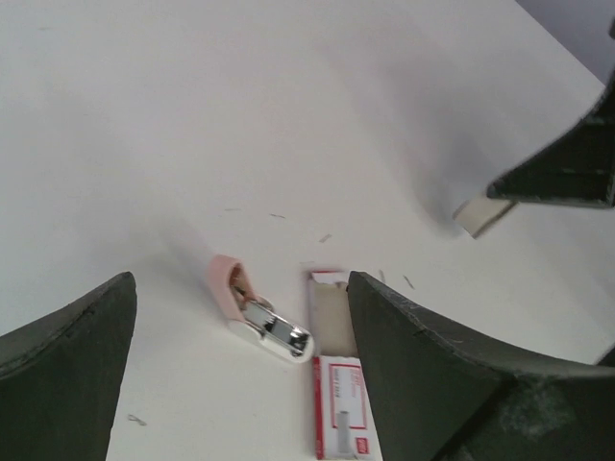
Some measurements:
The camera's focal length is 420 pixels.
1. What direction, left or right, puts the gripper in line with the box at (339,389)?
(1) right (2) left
1
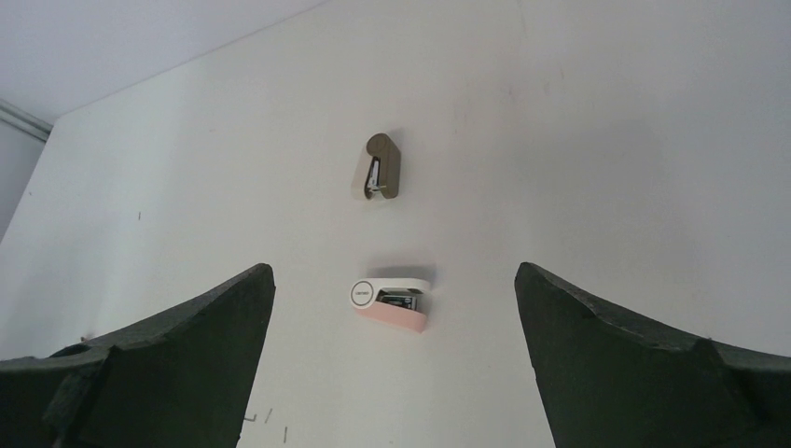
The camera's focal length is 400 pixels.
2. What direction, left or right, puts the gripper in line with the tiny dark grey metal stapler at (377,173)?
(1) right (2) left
2
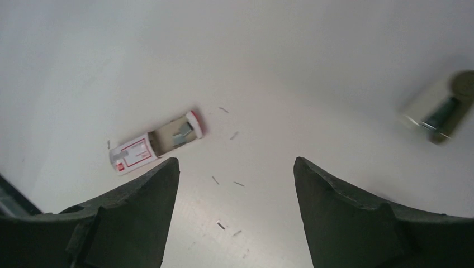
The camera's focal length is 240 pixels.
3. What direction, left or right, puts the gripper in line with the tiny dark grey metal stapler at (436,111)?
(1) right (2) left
1
